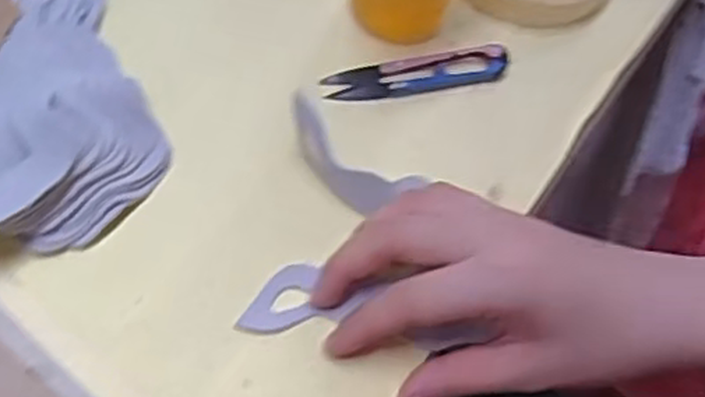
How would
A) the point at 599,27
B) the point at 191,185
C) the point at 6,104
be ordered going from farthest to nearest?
the point at 599,27
the point at 191,185
the point at 6,104

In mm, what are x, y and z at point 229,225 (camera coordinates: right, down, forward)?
(-60, 13, 385)

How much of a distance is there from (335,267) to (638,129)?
37.0 cm

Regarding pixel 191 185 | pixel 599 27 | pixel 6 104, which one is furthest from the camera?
pixel 599 27

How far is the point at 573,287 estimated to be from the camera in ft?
1.138

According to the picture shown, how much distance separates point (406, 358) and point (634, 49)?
0.228 m

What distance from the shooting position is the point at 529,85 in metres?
0.455

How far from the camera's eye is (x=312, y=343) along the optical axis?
36.6 cm

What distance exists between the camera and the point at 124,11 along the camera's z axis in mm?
409

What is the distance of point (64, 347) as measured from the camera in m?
0.337

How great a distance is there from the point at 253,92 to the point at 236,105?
0.012 metres

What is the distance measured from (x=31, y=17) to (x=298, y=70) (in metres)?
0.145

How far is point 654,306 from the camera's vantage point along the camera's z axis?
357mm

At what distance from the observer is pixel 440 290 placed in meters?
0.343

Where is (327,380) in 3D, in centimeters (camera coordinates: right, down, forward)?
(-1.3, 7.7, 36.1)

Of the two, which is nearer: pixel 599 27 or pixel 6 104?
pixel 6 104

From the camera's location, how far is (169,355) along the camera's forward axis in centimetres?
34.6

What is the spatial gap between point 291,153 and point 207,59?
0.066 meters

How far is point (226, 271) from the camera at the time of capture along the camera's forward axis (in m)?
0.373

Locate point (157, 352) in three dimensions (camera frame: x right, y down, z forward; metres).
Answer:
(-0.085, 0.067, 0.345)

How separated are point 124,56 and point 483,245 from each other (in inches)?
7.69

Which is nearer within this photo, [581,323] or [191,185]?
[581,323]
